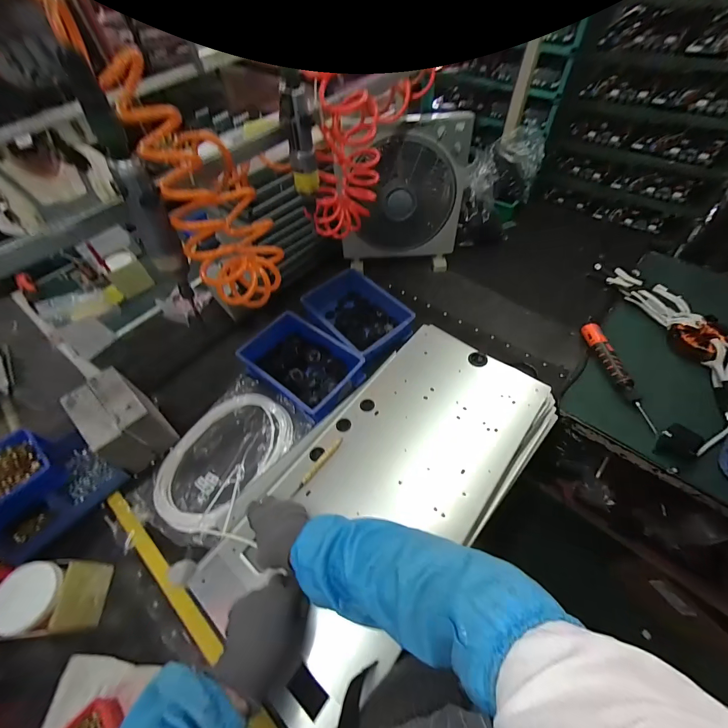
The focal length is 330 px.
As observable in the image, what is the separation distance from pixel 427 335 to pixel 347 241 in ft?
1.775

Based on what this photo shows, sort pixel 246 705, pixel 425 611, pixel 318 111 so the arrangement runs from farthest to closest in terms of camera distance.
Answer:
pixel 318 111, pixel 246 705, pixel 425 611

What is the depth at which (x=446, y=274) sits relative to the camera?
3.674 ft

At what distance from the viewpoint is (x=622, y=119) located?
1.127 m

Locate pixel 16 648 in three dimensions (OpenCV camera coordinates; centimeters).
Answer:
(-63.5, 52.0, 60.2)

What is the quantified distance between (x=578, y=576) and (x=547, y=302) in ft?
3.265

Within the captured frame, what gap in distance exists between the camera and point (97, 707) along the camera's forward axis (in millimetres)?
530

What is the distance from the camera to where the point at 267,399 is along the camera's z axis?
2.897 ft

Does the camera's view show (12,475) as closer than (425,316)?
Yes

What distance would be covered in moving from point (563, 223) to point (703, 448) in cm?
95.6

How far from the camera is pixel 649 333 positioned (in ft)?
3.065

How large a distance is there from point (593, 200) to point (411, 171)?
2.939 ft

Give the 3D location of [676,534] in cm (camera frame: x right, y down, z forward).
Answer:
(87.0, 47.4, 91.8)

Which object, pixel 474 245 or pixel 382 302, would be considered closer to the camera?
pixel 382 302

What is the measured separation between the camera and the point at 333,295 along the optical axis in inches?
41.55

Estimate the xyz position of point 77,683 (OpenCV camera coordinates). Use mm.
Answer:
(-491, 548, 564)

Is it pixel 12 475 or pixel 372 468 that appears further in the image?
pixel 12 475

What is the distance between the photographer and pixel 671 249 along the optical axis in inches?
49.32

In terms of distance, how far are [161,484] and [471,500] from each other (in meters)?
0.691

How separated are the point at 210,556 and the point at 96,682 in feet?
1.014

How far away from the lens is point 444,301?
105.7 centimetres

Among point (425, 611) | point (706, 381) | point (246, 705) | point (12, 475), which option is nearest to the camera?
point (425, 611)

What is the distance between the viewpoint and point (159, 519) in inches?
28.97
